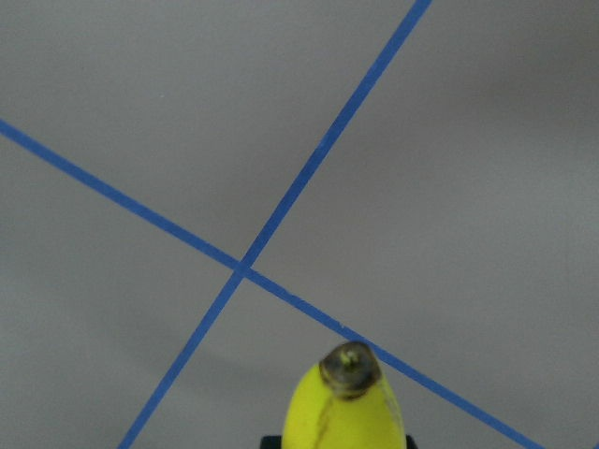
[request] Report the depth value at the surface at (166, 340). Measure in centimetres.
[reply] 39.2
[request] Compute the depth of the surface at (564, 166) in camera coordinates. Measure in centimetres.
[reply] 34.9
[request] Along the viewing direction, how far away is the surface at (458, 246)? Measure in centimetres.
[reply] 36.8
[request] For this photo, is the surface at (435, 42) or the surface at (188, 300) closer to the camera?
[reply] surface at (435, 42)
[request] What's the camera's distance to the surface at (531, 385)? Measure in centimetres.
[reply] 40.7
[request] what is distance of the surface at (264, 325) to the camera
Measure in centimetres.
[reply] 38.8
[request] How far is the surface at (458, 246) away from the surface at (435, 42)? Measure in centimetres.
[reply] 16.5
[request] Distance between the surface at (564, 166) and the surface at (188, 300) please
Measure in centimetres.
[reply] 33.4
